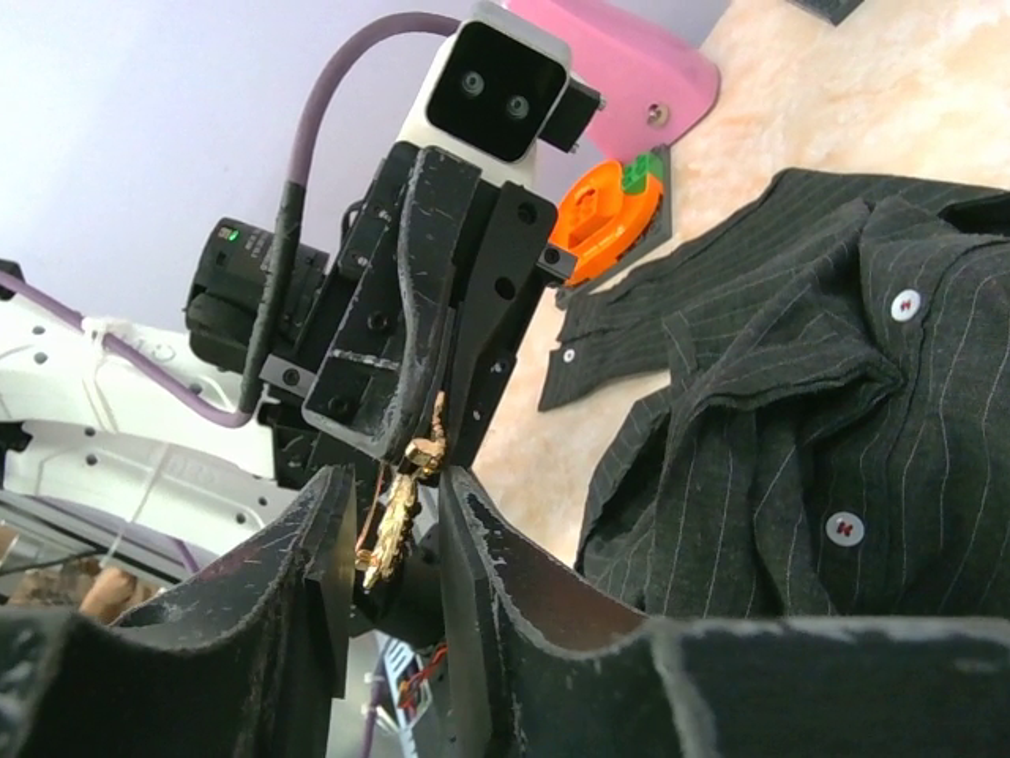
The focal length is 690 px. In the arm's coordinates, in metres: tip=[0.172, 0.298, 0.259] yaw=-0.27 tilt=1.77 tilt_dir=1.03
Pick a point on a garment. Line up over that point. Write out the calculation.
Garment: at (840, 477)
Going straight down, the gripper lands at: (402, 483)
Error right in the picture ≈ 0.051 m
Error up in the picture ≈ 0.068 m
Picture right, in the arm's axes = (cos(yaw), sin(yaw)) = (cos(-0.27), sin(-0.27)) = (0.964, -0.267)
Picture up, in the arm's axes = (-sin(yaw), cos(yaw)) = (0.267, 0.964)
Move = error right × picture right + error up × picture up = 0.051 × (0.964, -0.267) + 0.068 × (0.267, 0.964) = (0.067, 0.052) m
Target = tip + move = (0.172, 0.298) + (0.067, 0.052) = (0.239, 0.350) m
Length of the move = √(0.067² + 0.052²) = 0.085 m
Lined up before the move (within 0.02 m)? 0.085 ≥ 0.02, so no
